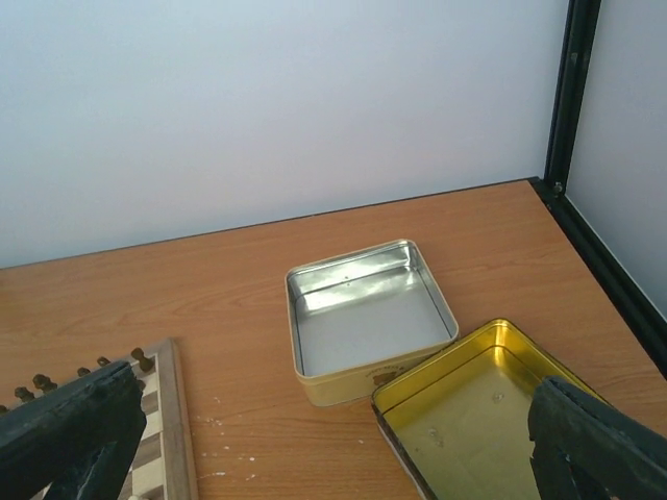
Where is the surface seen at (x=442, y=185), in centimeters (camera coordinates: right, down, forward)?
(20.1, -11.4, 74.9)

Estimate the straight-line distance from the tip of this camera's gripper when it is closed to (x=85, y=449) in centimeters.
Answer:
5.3

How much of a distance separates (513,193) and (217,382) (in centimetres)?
54.7

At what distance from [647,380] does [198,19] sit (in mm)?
701

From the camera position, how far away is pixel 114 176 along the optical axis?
0.734 metres

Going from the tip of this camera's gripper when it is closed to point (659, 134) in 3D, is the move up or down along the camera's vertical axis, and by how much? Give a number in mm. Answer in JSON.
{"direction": "up", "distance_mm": 162}

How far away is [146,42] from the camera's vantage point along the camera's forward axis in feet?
1.934

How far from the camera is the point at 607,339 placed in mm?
447

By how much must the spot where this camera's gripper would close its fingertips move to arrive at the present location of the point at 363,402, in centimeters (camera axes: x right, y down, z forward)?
(3.2, 13.8, 35.4)

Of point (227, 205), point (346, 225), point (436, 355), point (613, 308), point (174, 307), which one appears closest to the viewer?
point (436, 355)

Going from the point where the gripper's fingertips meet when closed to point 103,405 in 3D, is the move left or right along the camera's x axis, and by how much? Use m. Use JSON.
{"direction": "left", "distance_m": 0.047}

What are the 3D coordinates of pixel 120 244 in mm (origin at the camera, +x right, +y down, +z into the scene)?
(-438, -8, 835)

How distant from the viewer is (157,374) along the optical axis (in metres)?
0.507

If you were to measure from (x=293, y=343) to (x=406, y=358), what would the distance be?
12.9 cm

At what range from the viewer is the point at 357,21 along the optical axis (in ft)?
1.883

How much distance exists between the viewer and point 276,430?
1.458 ft

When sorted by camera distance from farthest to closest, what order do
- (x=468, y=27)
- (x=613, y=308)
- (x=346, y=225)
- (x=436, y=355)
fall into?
(x=346, y=225)
(x=468, y=27)
(x=613, y=308)
(x=436, y=355)

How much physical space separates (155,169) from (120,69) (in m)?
0.172

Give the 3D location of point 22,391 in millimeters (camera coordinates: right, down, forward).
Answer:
(-365, 168, 474)

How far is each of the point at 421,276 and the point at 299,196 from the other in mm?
306

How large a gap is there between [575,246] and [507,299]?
166 mm

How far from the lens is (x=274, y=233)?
0.735 metres

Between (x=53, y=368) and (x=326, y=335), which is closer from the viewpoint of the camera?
(x=326, y=335)

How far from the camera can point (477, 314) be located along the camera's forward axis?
1.675 ft

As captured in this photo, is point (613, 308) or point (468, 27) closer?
point (613, 308)

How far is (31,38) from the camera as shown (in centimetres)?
58.4

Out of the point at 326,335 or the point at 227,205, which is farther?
the point at 227,205
